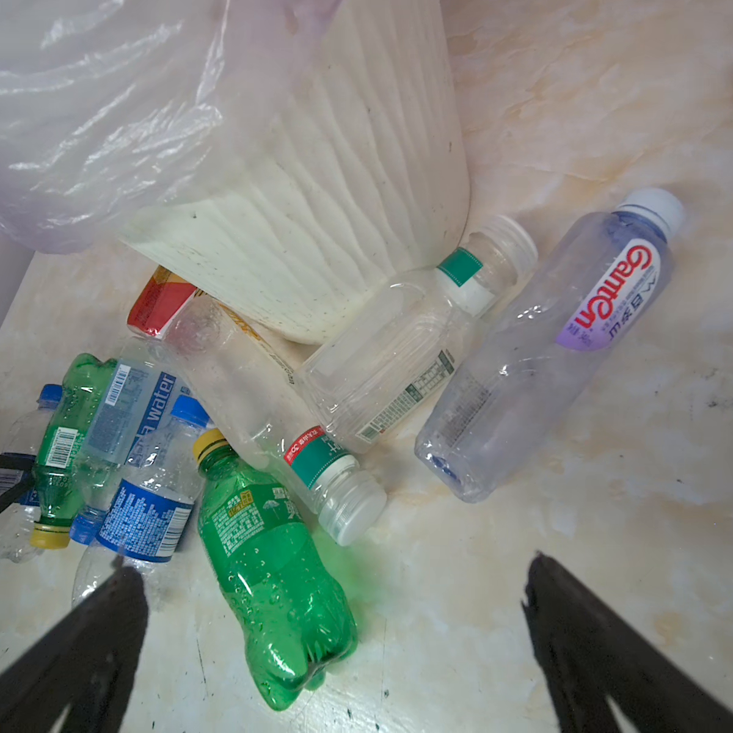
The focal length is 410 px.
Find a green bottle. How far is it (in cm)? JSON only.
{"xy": [273, 572], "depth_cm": 23.5}
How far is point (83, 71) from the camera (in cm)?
11.9
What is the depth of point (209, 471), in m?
0.29
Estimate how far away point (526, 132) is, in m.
0.32
